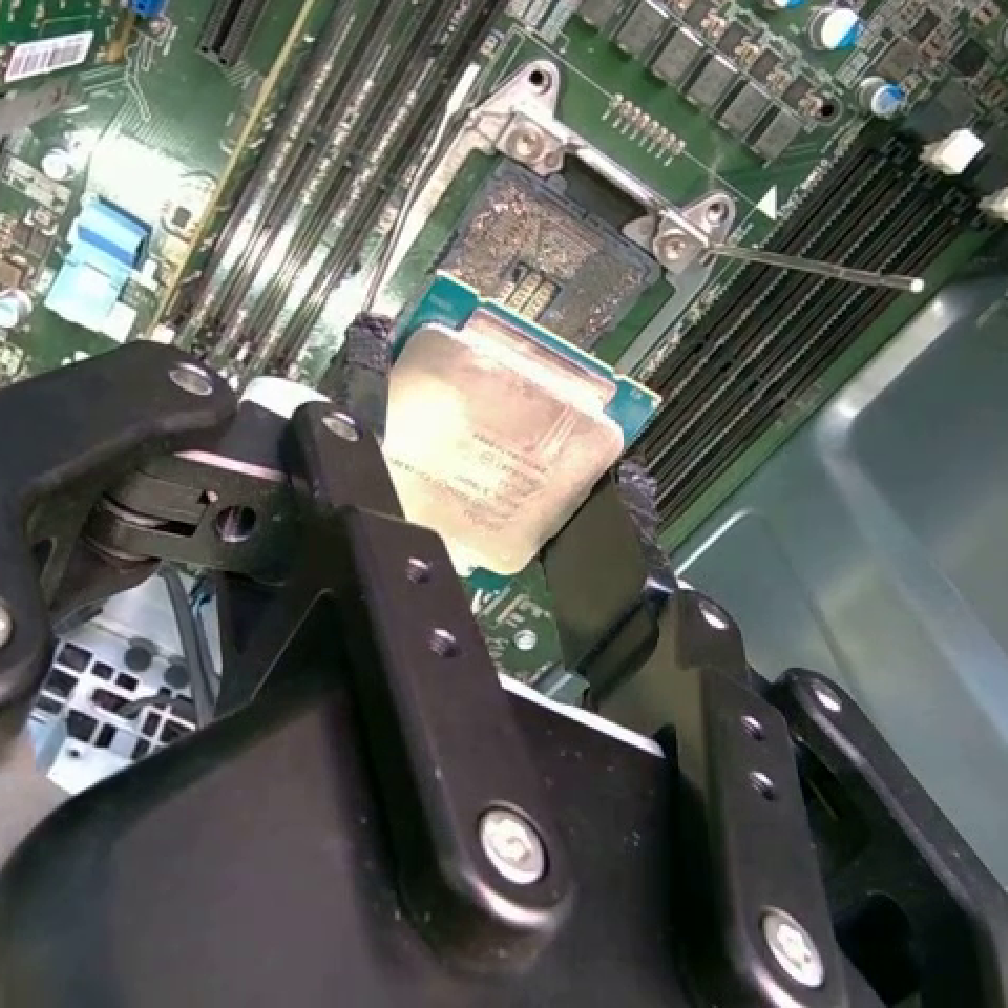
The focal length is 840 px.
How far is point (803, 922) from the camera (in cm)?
7.0
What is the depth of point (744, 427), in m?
0.239
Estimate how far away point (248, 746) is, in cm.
6.6
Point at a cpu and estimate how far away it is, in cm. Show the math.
Position in the image: (486, 431)
Edge pixels: (393, 357), (583, 500)
Span in pixels = √((583 - 393)² + (500 - 357)²) = 238 px
Actual span ≈ 4.3 cm
Distance from the camera = focal length · actual span / span in pixels = 840 · 4.3 / 238 = 15.2 cm
